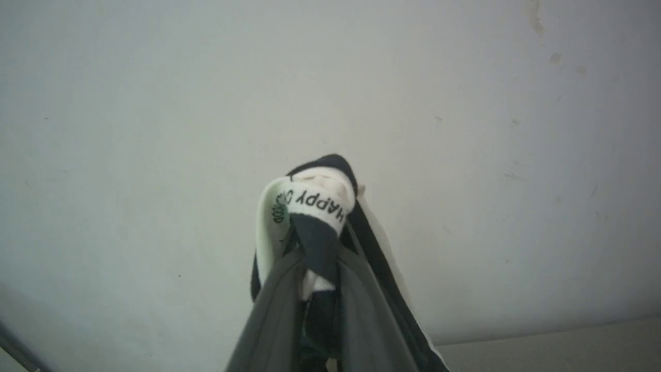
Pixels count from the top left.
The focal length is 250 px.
depth from camera for the spot at (571, 57)
Round it. Don't use digits.
Answer:
thirty-six centimetres
Checking: how far is the spot at (486, 51) from my camera right now? Round it. Don't use digits.
Answer:
thirty-eight centimetres
Give me the range from the camera to the spot at (547, 180). Round it. Don't use digits.
Answer:
forty-two centimetres
I want to know how far the spot at (256, 29) is from the camera. Round it. Don't use digits.
Answer:
thirty-nine centimetres
Which of these is closer to the viewer: the spot at (389, 69) or the spot at (184, 181)?
Answer:
the spot at (389, 69)
How much distance separates the camera from the spot at (451, 166)? Round it. Don't use digits.
Answer:
forty-four centimetres
